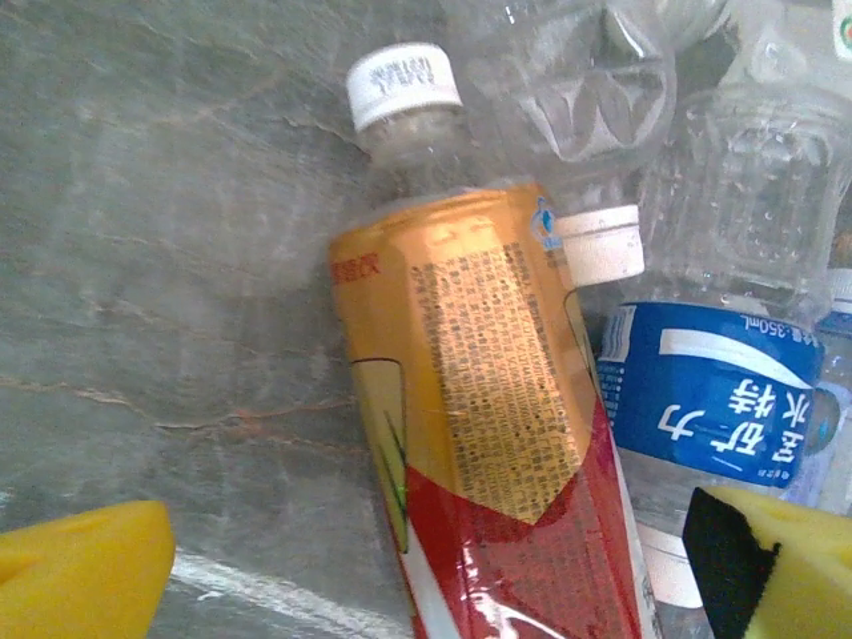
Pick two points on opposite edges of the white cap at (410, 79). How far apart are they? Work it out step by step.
Physical size ≈ 2.8 cm
Opposite edges: (349, 95), (450, 69)
Size in pixels = √((450 - 349)² + (95 - 69)²) = 104 px
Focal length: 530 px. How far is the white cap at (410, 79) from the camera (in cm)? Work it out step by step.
Distance = focal length × physical size / size in pixels = 530 × 2.8 / 104 = 14.3 cm
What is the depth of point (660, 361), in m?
0.152
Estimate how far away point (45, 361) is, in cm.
15.3
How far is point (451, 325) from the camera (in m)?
0.120
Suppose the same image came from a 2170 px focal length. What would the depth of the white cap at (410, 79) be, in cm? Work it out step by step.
Distance = focal length × physical size / size in pixels = 2170 × 2.8 / 104 = 58.4 cm
